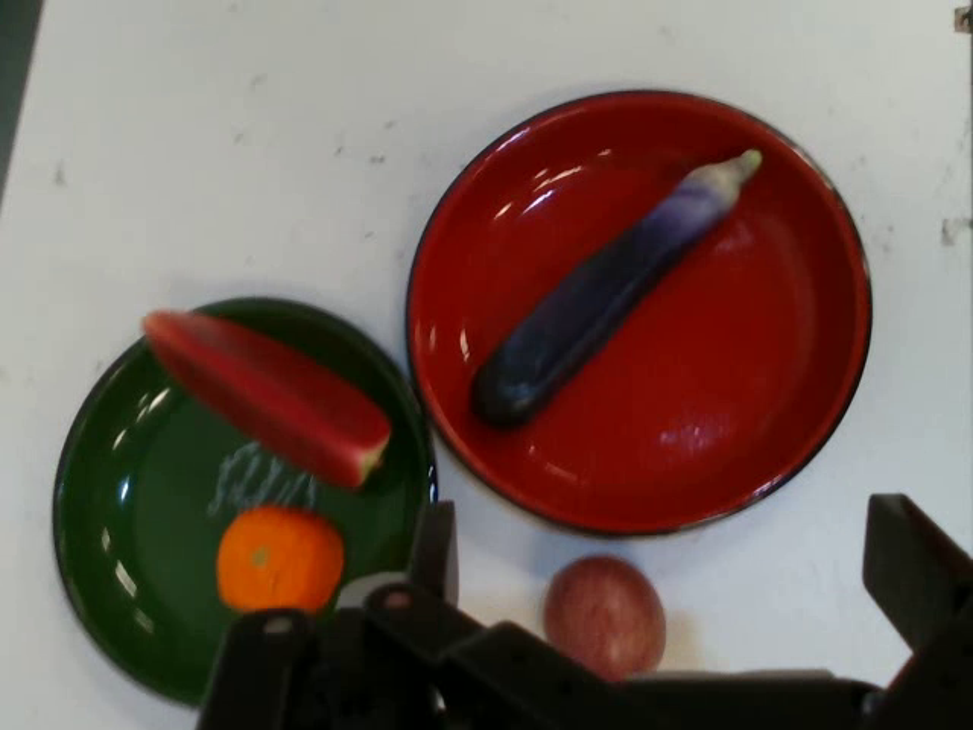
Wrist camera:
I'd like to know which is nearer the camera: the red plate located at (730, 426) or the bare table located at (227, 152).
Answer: the red plate
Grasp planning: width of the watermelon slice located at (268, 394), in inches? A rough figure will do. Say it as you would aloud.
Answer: two inches
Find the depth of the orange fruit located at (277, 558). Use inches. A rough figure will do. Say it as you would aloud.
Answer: eighteen inches
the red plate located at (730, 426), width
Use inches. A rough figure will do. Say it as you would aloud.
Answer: ten inches
